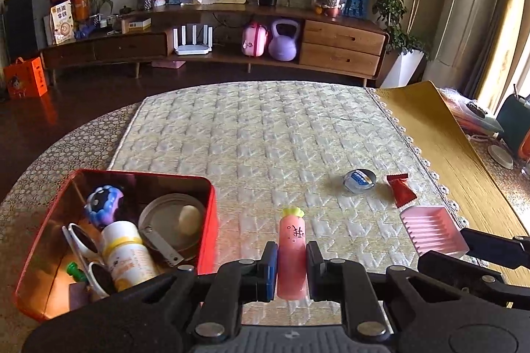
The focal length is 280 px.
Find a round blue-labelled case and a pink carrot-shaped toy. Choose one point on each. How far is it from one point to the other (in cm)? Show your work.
Round blue-labelled case: pixel (359, 180), depth ≈ 37.1 cm
Pink carrot-shaped toy: pixel (292, 254), depth ≈ 13.7 cm
Gap across the image ≈ 10.1 cm
Depth gap = 37.1 − 13.7 = 23.4 cm
Straight-line distance = √(gap across the image² + depth gap²) = √(10.1² + 23.4²) = 25.5 cm
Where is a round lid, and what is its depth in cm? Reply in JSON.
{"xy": [171, 221], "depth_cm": 26.7}
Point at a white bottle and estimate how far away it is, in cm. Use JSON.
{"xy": [127, 259], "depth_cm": 20.2}
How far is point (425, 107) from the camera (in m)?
0.599
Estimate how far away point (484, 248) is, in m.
0.147
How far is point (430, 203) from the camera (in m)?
0.382
